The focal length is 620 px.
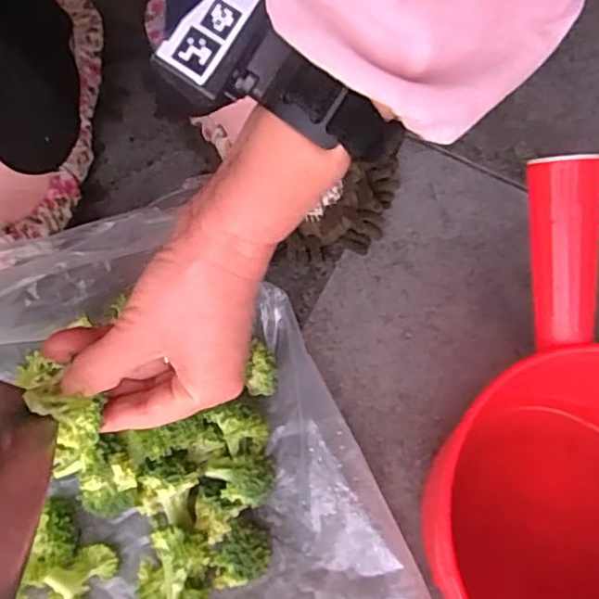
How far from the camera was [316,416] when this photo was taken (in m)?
0.386

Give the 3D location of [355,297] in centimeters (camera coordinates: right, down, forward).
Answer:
(4.0, -0.2, 44.0)

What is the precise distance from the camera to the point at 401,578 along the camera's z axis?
13.91 inches

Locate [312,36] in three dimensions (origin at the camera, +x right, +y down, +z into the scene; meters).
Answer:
(0.005, -0.097, 0.229)

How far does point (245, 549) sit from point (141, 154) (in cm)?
29.3

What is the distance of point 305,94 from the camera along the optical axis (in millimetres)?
243

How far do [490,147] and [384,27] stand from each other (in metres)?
0.287

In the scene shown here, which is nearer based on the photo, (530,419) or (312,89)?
(312,89)

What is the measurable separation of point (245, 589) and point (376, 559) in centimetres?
8.1

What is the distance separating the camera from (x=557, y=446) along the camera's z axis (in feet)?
1.342

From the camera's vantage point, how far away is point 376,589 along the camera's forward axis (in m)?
0.358

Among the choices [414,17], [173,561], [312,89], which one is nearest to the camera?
[414,17]

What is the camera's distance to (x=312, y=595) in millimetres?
364

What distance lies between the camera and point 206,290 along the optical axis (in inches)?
10.33

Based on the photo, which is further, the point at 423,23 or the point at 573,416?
the point at 573,416

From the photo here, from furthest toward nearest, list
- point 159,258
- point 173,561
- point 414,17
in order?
point 173,561
point 159,258
point 414,17

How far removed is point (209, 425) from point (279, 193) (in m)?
0.182

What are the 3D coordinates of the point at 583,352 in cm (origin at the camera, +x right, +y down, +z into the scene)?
(15.5, 2.9, 33.7)

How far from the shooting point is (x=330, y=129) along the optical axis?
246mm

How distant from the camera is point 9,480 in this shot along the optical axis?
24.9 cm

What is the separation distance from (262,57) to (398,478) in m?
0.268

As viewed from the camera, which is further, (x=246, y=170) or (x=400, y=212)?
(x=400, y=212)

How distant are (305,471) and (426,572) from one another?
92mm
